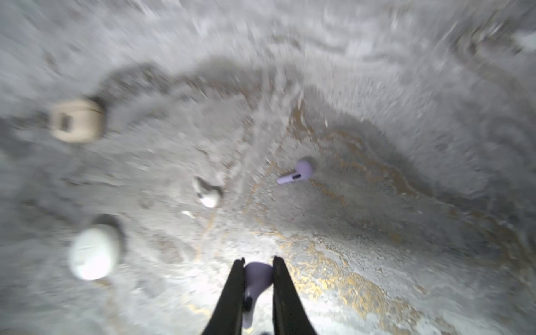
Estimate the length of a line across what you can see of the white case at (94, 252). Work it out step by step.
Real size ≈ 4.8 cm
Edge pixels: (86, 229), (103, 277)
Size in the image = √((103 − 86)² + (277 − 229)²) = 51 px
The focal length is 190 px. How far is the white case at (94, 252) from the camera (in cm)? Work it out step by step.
Depth = focal length × real size / size in the image = 190 × 4.8 / 51 = 17.9 cm
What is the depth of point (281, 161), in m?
0.180
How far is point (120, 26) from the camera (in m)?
0.240
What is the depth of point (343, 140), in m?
0.171
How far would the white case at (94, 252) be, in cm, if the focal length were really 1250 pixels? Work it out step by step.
Depth = focal length × real size / size in the image = 1250 × 4.8 / 51 = 117.6 cm
